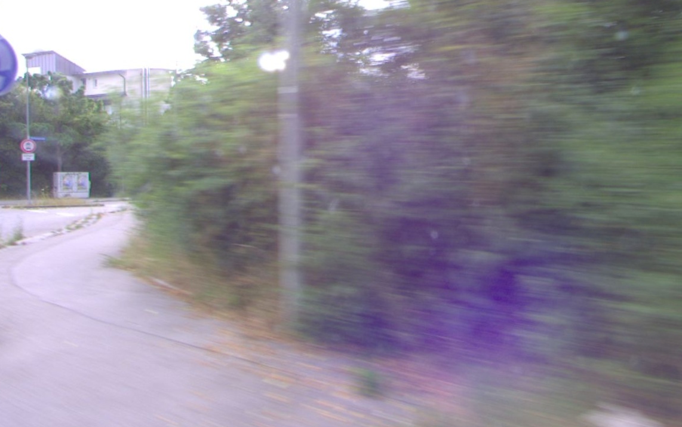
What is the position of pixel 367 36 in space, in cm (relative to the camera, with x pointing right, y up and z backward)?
(25, 160, -544)

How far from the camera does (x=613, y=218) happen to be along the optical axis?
3.38 meters

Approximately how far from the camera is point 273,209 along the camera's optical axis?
6.01m

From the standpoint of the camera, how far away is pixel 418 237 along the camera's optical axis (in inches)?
217

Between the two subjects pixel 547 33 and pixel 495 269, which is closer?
pixel 495 269

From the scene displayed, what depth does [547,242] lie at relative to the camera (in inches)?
153

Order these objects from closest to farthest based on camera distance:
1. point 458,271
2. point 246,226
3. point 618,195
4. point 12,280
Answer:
point 618,195 → point 458,271 → point 246,226 → point 12,280

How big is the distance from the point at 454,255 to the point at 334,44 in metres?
2.22

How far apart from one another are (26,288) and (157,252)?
1.51 metres

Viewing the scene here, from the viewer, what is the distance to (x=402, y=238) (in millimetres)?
5160

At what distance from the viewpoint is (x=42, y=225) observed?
17.7m

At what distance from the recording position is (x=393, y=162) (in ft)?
16.2

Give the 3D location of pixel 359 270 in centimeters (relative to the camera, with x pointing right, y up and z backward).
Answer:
(16, -42, -463)

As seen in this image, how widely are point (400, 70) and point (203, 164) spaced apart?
7.95ft

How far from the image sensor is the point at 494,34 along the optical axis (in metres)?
5.30

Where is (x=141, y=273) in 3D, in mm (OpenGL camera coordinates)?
(-2692, -765, -8487)

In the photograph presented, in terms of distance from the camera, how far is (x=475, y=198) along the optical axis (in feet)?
14.2

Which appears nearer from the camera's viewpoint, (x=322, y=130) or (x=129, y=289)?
(x=322, y=130)

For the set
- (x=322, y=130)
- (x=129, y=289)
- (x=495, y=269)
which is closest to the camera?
(x=495, y=269)

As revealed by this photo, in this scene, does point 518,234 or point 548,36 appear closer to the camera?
point 518,234

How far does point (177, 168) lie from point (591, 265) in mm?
5015

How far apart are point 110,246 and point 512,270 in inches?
362

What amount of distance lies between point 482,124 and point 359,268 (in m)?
1.45
